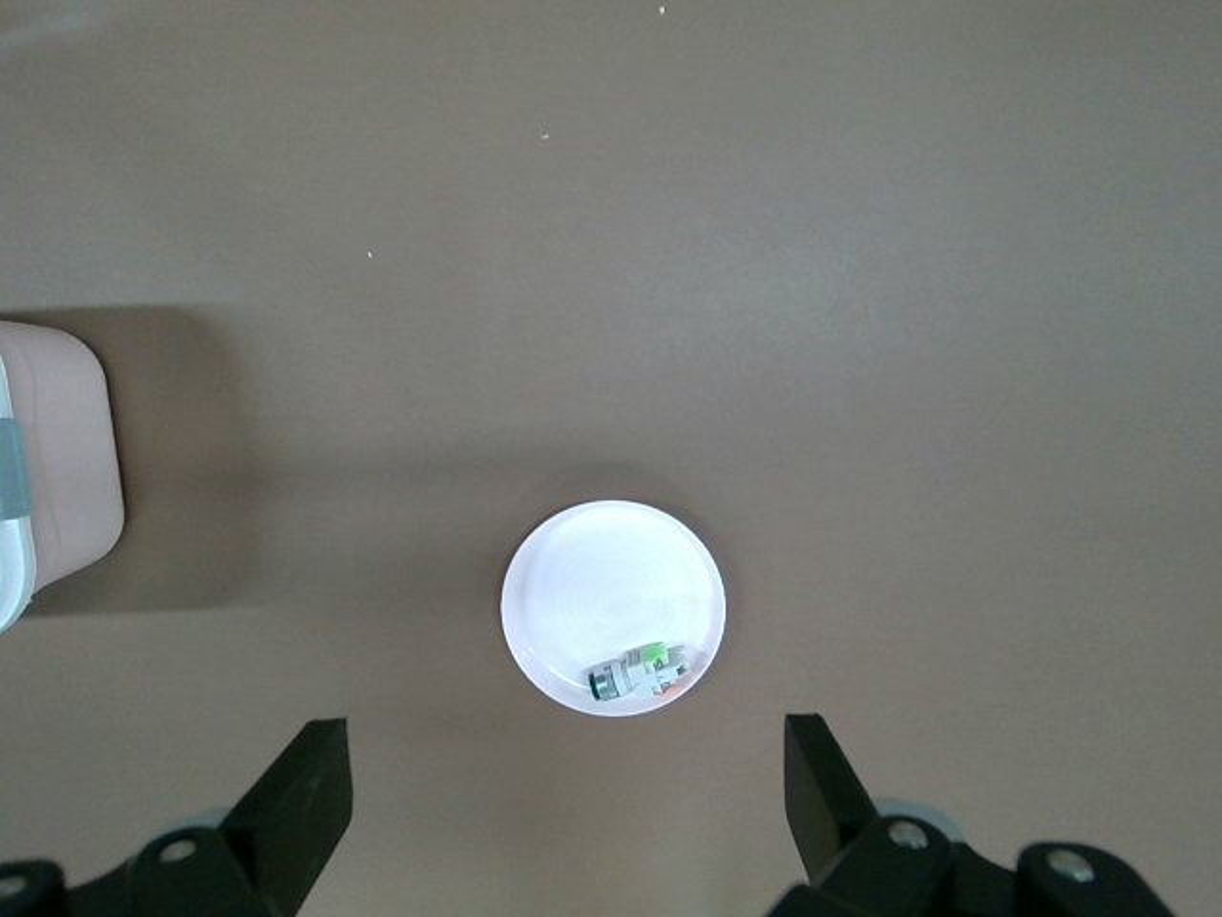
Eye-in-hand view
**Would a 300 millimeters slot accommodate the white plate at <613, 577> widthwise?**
yes

